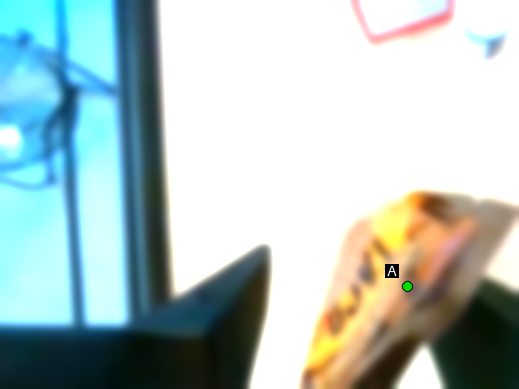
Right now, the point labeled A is 3.6 cm from the gripper tips.
